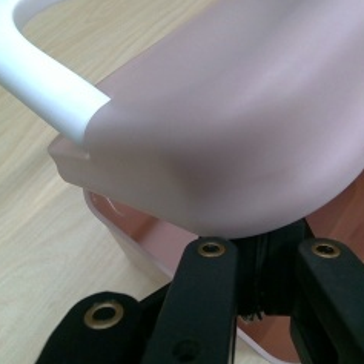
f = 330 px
Who is nearer to the camera, the surface at (x=159, y=252) or the surface at (x=244, y=206)?
=> the surface at (x=244, y=206)
camera to the surface at (x=85, y=28) distance pls
=> roughly 420 mm
What's the range from the camera to the surface at (x=166, y=338)?
=> roughly 52 mm
For this image, is the camera closer to the surface at (x=145, y=232) or not, when compared with the surface at (x=77, y=40)? Write 1 for yes and 0 for no.
=> 1
Report the point-to-point distance between the surface at (x=145, y=232) and the surface at (x=77, y=40).
=> roughly 255 mm
